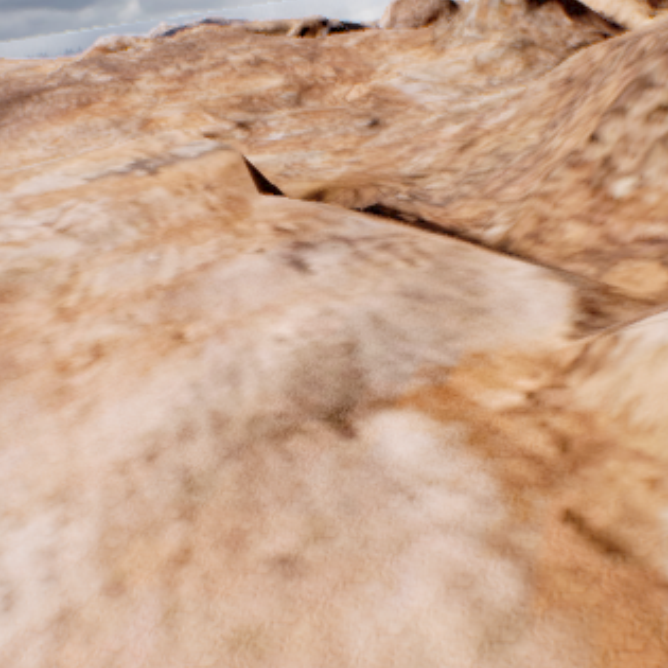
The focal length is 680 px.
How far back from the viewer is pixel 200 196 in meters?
6.70

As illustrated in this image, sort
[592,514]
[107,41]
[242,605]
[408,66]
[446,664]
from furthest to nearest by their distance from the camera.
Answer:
[107,41] > [408,66] > [592,514] > [242,605] > [446,664]

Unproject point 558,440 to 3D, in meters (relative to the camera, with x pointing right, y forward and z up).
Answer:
(1.03, 3.14, -0.48)

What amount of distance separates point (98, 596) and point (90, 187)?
5.58 meters

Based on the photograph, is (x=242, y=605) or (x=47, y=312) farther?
(x=47, y=312)

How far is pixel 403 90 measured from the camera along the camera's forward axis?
18.5 meters

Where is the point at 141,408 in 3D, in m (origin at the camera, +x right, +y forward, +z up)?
(-1.04, 3.63, -0.40)

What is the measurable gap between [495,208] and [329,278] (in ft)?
9.56

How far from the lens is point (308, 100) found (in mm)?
18661

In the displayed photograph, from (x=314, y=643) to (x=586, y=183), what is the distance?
5.19 meters

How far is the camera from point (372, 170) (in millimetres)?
10345

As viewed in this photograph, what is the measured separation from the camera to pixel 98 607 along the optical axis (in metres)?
2.54

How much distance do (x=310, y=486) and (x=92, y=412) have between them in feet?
4.56

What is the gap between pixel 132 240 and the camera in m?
5.84

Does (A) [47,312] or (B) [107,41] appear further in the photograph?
(B) [107,41]

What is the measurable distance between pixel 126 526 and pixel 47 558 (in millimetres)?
328

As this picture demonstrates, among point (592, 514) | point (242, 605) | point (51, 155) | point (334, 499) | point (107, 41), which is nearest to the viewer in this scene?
point (242, 605)

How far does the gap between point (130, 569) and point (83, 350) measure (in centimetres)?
192

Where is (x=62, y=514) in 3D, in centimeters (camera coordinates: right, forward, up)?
(-121, 299, -80)

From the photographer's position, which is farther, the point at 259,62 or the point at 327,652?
the point at 259,62

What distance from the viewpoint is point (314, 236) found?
18.6 feet

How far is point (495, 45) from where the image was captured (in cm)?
2090

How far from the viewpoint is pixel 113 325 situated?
4.48 meters
